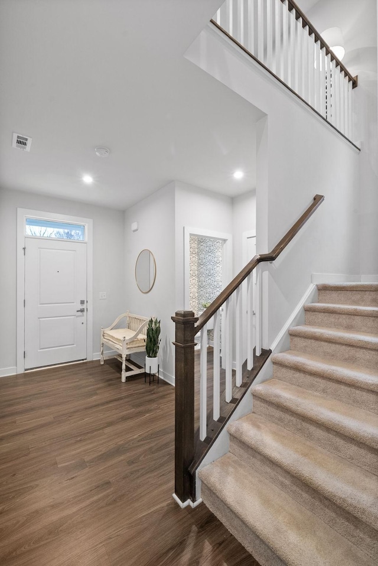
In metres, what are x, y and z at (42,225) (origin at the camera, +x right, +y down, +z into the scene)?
(-2.39, -0.94, 4.22)

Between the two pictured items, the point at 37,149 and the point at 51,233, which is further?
the point at 51,233

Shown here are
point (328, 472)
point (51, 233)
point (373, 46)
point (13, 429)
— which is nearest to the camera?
point (328, 472)

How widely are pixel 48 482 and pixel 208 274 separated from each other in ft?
14.8

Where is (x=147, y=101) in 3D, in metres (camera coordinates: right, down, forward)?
(-0.33, -1.46, 2.08)

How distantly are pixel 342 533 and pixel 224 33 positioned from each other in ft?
9.60

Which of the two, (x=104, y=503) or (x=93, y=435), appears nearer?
(x=104, y=503)

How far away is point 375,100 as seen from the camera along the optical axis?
10.2ft

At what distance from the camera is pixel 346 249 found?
10.2 feet

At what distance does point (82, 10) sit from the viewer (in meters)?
1.37

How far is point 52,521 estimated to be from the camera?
1.50 meters

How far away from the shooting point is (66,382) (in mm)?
3568

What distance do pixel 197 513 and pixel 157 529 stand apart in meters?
0.25

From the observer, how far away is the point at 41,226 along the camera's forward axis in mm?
4211

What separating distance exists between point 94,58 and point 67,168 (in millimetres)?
1794

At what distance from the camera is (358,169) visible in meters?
3.31

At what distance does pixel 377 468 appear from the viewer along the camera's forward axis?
4.12ft

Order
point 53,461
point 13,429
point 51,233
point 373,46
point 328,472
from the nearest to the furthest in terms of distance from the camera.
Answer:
point 328,472
point 53,461
point 13,429
point 373,46
point 51,233

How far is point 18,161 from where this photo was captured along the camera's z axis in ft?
9.96

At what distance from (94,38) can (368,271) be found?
11.9 feet

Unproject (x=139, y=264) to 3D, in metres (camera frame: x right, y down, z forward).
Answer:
(-0.85, -0.31, 4.44)

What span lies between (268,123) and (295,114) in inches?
17.9
